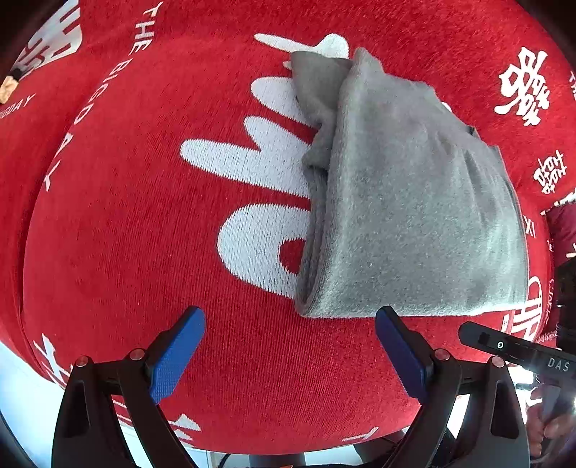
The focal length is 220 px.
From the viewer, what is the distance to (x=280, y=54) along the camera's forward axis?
183 mm

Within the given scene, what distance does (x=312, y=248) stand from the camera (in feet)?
0.479

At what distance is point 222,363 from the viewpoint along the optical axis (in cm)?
13.4

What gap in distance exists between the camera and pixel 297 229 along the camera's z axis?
0.504 feet

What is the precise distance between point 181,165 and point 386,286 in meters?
0.171

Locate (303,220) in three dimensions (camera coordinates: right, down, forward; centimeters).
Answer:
(0.9, -1.7, 15.5)

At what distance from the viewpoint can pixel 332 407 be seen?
14.5 cm

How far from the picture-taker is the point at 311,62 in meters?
0.170

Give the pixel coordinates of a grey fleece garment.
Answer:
(406,202)

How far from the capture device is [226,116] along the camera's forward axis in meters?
0.156

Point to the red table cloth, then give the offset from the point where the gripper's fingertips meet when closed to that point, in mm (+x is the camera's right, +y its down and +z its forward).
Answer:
[143, 234], offset (-105, -42, 5)

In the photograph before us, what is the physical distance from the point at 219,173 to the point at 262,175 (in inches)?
1.25

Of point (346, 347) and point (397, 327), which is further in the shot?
point (346, 347)

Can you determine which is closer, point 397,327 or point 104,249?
point 397,327

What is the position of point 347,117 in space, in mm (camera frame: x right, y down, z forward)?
(43, -95, 143)

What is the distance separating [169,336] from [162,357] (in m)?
0.015

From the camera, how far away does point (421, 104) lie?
21.1 centimetres

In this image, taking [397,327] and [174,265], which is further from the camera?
[174,265]

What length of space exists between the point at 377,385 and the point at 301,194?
172 mm
